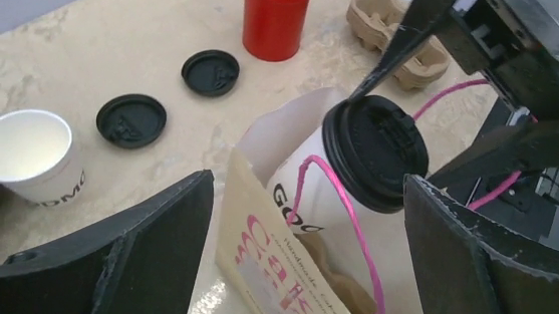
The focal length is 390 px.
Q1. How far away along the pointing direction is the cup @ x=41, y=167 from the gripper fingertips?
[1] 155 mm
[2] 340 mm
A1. 1

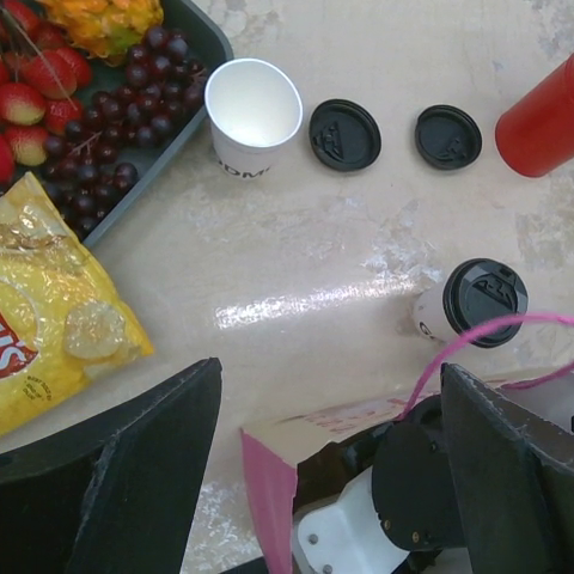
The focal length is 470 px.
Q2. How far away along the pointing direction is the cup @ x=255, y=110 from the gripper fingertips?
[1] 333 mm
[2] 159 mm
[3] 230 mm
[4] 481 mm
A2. 1

